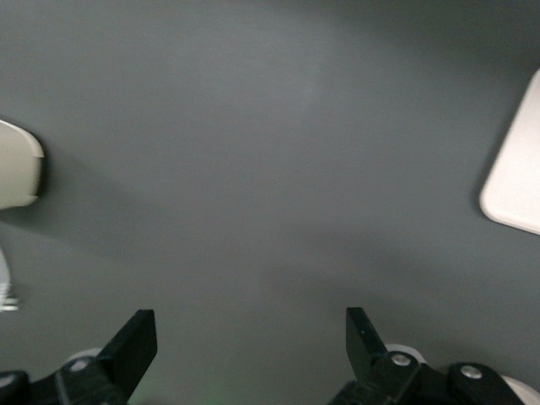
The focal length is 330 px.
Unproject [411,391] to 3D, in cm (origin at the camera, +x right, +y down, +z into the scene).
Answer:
(4.0, 5.3, 9.3)

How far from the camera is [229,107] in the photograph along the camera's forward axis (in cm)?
49.3

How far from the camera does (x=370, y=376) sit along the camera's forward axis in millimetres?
100

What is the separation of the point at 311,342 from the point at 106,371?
48.7cm

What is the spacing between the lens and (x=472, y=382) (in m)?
0.092

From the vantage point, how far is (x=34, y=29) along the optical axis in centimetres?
51.8

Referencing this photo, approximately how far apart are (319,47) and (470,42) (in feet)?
0.646

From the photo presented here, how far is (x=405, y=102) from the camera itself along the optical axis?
17.83 inches

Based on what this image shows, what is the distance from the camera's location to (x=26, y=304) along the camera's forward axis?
632mm

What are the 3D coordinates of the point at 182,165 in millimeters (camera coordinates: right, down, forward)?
(-144, -65, 523)

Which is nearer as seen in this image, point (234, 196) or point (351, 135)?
point (351, 135)

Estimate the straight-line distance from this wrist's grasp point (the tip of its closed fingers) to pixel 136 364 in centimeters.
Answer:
5.6

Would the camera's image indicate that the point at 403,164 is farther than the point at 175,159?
No

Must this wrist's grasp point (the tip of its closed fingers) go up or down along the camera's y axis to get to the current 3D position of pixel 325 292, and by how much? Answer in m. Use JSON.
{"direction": "down", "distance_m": 0.077}

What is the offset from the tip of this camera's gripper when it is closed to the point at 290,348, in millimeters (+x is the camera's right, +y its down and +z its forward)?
(41, 181, 395)

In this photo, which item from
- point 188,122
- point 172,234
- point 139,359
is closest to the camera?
point 139,359

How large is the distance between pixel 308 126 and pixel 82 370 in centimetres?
42.8

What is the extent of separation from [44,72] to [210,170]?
319 millimetres

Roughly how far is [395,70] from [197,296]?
0.472 meters

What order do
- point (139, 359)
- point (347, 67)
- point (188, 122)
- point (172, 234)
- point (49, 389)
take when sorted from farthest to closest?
point (172, 234)
point (188, 122)
point (347, 67)
point (139, 359)
point (49, 389)

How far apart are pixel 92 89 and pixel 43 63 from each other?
9.3cm

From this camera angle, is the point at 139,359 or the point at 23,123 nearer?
the point at 139,359

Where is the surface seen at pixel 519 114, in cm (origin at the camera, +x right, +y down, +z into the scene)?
(32.9, -12.3, 43.2)

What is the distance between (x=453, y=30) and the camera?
426mm

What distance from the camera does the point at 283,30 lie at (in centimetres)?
46.0

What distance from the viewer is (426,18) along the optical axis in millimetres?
428

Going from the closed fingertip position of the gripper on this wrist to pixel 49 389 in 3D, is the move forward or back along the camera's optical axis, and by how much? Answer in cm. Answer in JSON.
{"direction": "back", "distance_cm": 6.2}
